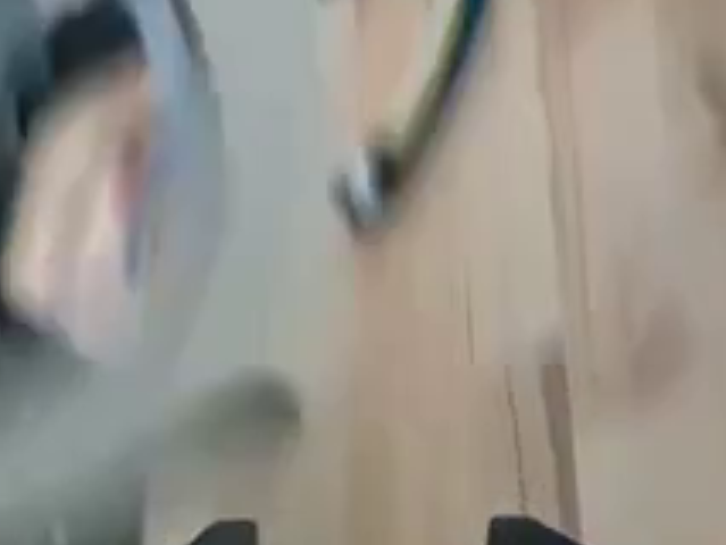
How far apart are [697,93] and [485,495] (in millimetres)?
152

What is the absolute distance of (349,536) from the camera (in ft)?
1.23

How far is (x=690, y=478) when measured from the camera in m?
0.31

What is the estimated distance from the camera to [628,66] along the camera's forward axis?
0.41 metres

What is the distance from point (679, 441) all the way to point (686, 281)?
0.05 meters

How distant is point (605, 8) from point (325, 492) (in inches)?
8.29

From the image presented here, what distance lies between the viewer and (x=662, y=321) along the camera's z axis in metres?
0.34

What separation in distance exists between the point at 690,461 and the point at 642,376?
1.36 inches

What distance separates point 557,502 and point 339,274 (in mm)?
155

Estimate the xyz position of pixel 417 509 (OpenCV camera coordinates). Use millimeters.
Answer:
(18, 78, 361)

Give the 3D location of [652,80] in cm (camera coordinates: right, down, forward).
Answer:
(10.0, -6.6, 40.1)

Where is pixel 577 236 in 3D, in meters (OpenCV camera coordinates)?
(0.072, -0.011, 0.383)

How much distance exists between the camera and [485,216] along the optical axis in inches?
16.39

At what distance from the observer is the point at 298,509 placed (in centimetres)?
39.5

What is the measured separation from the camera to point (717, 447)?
30.9 cm

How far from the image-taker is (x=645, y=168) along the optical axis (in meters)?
0.38

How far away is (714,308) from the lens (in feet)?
1.09
